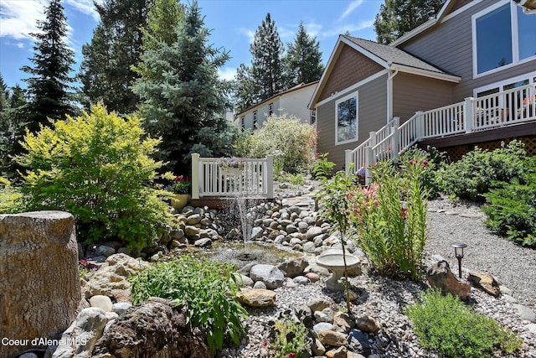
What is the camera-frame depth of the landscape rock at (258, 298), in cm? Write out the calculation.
Edge pixels: (236, 296), (275, 298)
Actual size across the line of sight ≈ 35.1 cm
Apparent size = sqrt((275 - 236)^2 + (298 - 296)^2) = 39 px
Focal length ≈ 290 px
Distance = focal length * actual size / apparent size = 290 * 35.1 / 39 = 261.0 cm
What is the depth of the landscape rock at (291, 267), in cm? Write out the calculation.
Edge pixels: (279, 269), (308, 262)
Actual size across the line of sight ≈ 35.8 cm
Apparent size = sqrt((308 - 279)^2 + (269 - 262)^2) = 30 px
Distance = focal length * actual size / apparent size = 290 * 35.8 / 30 = 346.1 cm
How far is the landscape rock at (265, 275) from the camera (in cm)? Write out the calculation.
Edge pixels: (251, 267), (282, 284)
Actual size across the line of sight ≈ 39.0 cm
Apparent size = sqrt((282 - 251)^2 + (284 - 267)^2) = 35 px
Distance = focal length * actual size / apparent size = 290 * 39.0 / 35 = 323.1 cm
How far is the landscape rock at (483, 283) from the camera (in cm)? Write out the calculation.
Edge pixels: (468, 273), (500, 292)
Actual size across the line of sight ≈ 39.5 cm
Apparent size = sqrt((500 - 468)^2 + (292 - 273)^2) = 37 px
Distance = focal length * actual size / apparent size = 290 * 39.5 / 37 = 309.6 cm
